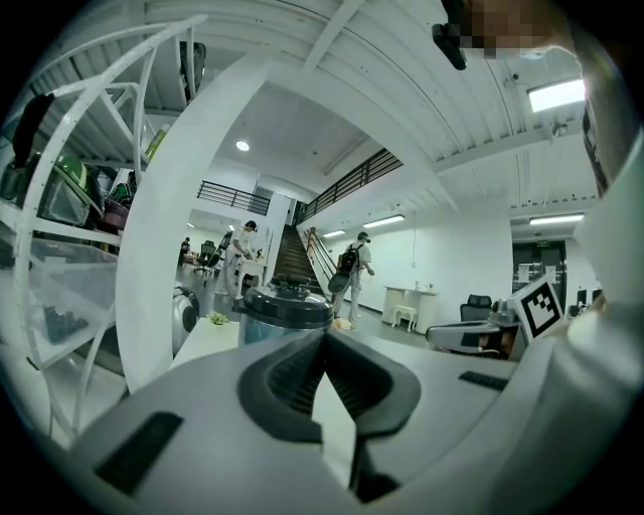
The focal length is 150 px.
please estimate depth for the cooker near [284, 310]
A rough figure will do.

I'd estimate 0.3 m.

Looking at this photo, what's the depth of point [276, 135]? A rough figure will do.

The depth is 4.8 m.

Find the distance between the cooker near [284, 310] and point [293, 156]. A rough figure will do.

Close to 7.6 m.

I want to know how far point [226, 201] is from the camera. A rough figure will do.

5.6 m.

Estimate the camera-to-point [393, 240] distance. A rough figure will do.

3.7 m, roughly.

